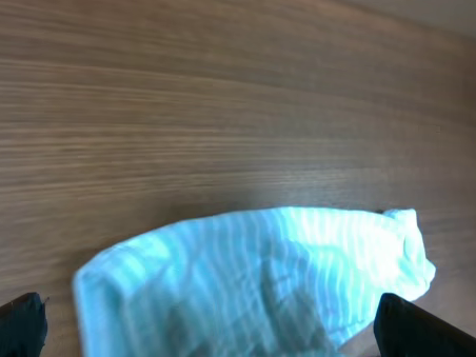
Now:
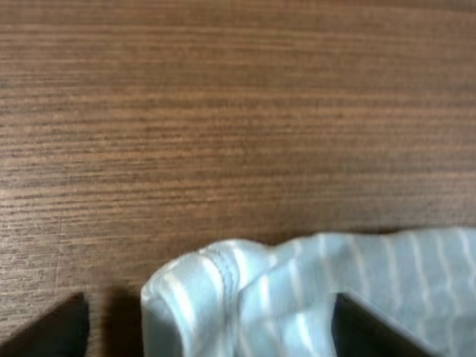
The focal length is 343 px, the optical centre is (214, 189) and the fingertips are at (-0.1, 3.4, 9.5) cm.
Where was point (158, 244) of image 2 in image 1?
[74, 219]
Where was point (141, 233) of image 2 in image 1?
[63, 213]
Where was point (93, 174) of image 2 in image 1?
[29, 178]
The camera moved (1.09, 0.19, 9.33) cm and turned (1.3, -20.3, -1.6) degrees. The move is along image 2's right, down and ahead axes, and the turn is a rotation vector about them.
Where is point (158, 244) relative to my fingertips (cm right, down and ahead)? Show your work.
In image 1: (74, 219)
Lens distortion: small
With the camera's turn undone = (74, 219) rotated by (-1.3, 20.3, 1.6) degrees = (202, 222)
Disparity in x = 202 - 158 = 44 px
Pixels from centre = 202 - 214 = -12 px
Depth = (focal length × move right - pixels from centre × move ahead) / disparity = (343 × 1.09 - (-12) × 9.33) / 44 = (373.87 - (-111.96)) / 44 = 485.83 / 44 = 11.0 cm
Right of the camera = (x - centre x) × depth / focal length = (158 - 214) × 11.0 / 343 = -1.8 cm
Down from the camera = (y - centre y) × depth / focal length = (244 - 189) × 11.0 / 343 = 1.8 cm
From the fingertips = (right, down, depth) - fingertips = (-1.8, 1.8, 11.0) - (-0.1, 3.4, 9.5) = (-1.7, -1.6, 1.5) cm
Is that point where the fingertips would close? no
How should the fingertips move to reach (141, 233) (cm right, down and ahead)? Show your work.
In image 1: (63, 213)
Lens distortion: small
With the camera's turn undone = (63, 213) rotated by (-1.3, 20.3, 1.6) degrees = (192, 216)
Disparity in x = 192 - 141 = 51 px
Pixels from centre = 192 - 214 = -22 px
Depth = (focal length × move right - pixels from centre × move ahead) / disparity = (343 × 1.09 - (-22) × 9.33) / 51 = (373.87 - (-205.26)) / 51 = 579.13 / 51 = 11.4 cm
Right of the camera = (x - centre x) × depth / focal length = (141 - 214) × 11.4 / 343 = -2.4 cm
Down from the camera = (y - centre y) × depth / focal length = (233 - 189) × 11.4 / 343 = 1.5 cm
From the fingertips = (right, down, depth) - fingertips = (-2.4, 1.5, 11.4) - (-0.1, 3.4, 9.5) = (-2.3, -1.9, 1.9) cm
Is that point where the fingertips would close? no
